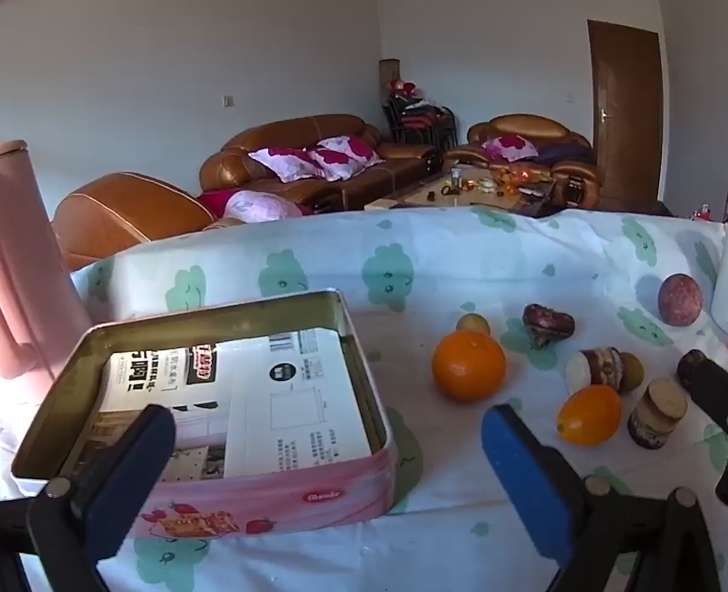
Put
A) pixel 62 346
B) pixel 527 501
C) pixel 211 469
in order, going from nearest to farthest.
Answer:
pixel 527 501 < pixel 211 469 < pixel 62 346

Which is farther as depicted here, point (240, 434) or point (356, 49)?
point (356, 49)

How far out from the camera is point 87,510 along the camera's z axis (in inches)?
1.91

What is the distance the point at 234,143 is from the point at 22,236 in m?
2.632

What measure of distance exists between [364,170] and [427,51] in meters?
2.349

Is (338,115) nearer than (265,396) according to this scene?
No

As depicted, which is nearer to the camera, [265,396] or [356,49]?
[265,396]

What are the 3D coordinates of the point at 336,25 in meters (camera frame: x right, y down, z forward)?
(-0.216, -2.944, 3.223)

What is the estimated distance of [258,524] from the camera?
13.8 centimetres

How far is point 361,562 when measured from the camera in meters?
0.132

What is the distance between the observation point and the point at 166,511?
0.405ft

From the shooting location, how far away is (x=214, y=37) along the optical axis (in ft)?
7.092

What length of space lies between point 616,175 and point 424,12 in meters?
2.953

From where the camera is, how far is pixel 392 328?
295 mm

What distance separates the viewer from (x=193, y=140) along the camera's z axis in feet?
7.561

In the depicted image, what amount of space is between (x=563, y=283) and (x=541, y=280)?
0.97 inches

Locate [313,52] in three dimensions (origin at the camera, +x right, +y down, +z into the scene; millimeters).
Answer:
(-443, -2424, 3059)

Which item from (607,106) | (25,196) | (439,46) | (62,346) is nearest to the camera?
(25,196)

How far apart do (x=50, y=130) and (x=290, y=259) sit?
88.47 inches

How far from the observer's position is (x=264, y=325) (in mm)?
266

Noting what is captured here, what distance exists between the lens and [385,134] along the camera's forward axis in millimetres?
4144

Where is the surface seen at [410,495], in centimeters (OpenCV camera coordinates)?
(2.5, 9.9, 16.4)

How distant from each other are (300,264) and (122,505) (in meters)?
0.272
